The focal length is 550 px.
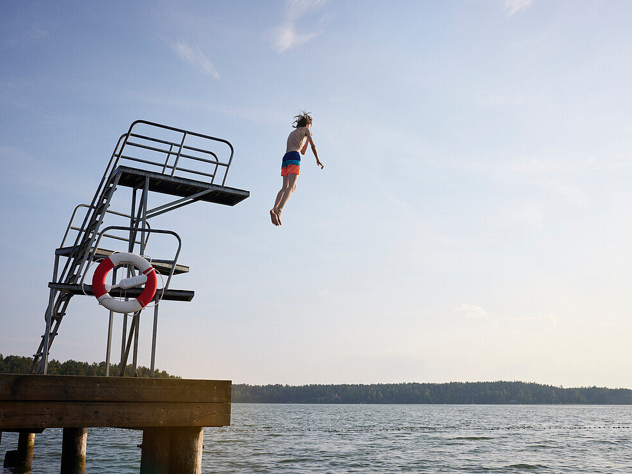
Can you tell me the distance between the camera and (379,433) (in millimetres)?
62637

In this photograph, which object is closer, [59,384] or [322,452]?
[59,384]

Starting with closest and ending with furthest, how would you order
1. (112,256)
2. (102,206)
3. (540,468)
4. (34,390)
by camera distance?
(34,390) < (112,256) < (102,206) < (540,468)

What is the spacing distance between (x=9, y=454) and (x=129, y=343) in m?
14.1

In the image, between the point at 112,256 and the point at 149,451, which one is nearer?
the point at 149,451

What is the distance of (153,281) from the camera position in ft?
30.8

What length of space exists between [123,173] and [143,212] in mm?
956

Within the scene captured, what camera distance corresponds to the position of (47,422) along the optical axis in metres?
7.01

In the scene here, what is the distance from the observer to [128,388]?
7.51 m

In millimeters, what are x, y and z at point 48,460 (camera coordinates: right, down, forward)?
(-13197, 10988, 27402)

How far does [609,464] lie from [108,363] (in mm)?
34069

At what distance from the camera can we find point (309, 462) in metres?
32.4

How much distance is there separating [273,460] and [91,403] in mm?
28025

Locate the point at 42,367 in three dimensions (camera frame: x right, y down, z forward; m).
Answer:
(-4.65, 2.22, 9.44)

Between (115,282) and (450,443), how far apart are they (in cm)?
4501

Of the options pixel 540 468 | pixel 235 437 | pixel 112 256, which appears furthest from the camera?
pixel 235 437

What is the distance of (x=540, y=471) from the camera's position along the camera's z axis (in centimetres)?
2953

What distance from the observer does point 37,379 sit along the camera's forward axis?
708 centimetres

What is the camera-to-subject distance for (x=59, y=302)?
1079 centimetres

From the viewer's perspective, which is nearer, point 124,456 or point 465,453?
point 124,456

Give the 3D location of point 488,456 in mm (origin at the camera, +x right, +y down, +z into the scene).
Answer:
(11730, 14949, 37453)

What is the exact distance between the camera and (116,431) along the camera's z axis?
64.1 meters

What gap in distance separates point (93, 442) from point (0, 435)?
41826 mm
